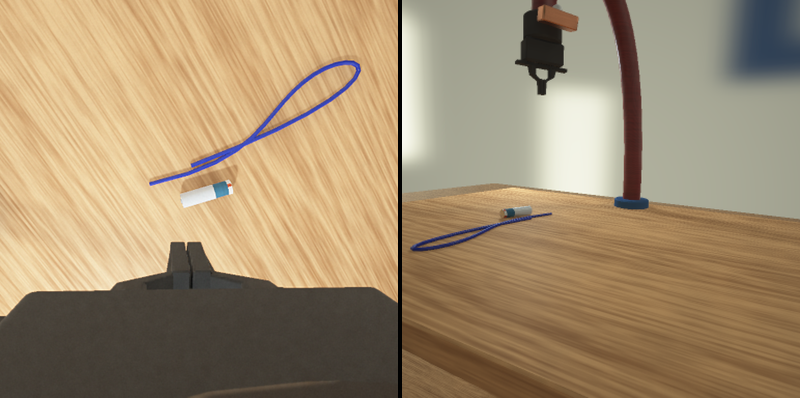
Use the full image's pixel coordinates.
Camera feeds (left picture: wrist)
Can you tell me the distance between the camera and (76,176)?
33.9 centimetres

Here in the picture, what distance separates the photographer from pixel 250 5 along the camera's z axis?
0.326m

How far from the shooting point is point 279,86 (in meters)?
0.349

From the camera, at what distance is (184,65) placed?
33.0cm

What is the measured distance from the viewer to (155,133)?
341mm

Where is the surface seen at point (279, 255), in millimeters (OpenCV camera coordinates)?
(111, 79, 395)

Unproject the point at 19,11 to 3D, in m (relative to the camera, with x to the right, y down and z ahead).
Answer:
(-0.200, -0.209, 0.296)

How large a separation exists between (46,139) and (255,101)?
0.260m

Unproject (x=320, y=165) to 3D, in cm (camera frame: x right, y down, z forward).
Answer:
(15.7, -4.4, 37.6)

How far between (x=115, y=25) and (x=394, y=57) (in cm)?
33.7

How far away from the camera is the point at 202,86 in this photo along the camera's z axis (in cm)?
33.7

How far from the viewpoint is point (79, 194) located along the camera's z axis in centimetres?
34.4

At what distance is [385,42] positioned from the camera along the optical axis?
35.5 cm

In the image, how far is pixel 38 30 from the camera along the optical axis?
0.990ft

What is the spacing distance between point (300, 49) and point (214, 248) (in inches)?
10.58

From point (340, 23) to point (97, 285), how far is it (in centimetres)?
44.7

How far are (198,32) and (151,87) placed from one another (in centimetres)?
8.2
